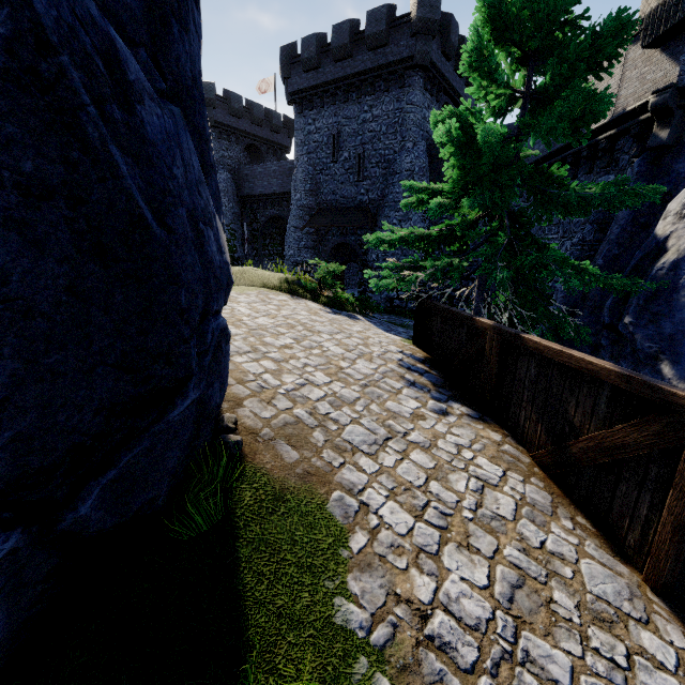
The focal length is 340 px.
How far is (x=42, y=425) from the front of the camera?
4.73 feet

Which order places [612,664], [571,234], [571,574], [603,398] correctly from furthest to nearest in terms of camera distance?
[571,234] → [603,398] → [571,574] → [612,664]

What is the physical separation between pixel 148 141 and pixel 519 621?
424 centimetres

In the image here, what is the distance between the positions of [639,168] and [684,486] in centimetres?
1049

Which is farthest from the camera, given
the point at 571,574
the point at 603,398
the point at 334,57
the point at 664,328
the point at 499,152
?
the point at 334,57

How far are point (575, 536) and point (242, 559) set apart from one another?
11.3ft

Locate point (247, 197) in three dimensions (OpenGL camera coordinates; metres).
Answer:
(-9.32, 14.26, -33.69)

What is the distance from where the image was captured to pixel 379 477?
400 centimetres

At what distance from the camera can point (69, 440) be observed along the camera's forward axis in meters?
1.59

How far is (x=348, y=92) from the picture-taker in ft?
73.9

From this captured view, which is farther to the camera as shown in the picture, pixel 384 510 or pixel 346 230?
pixel 346 230

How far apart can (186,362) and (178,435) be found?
24.8 inches

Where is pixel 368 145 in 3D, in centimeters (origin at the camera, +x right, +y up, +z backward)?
(172, 1297, -2250)

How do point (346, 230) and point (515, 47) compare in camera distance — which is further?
point (346, 230)

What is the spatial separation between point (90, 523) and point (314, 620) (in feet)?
5.91

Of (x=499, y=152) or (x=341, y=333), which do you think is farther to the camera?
(x=341, y=333)

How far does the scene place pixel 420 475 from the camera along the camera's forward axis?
4.14m

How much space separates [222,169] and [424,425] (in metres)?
34.7

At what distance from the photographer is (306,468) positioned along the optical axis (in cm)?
386

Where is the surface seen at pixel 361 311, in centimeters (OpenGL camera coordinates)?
(68, 111, -1241)

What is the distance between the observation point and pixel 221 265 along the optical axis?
281cm

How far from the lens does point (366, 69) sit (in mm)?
21031

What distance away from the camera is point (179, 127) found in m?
2.15
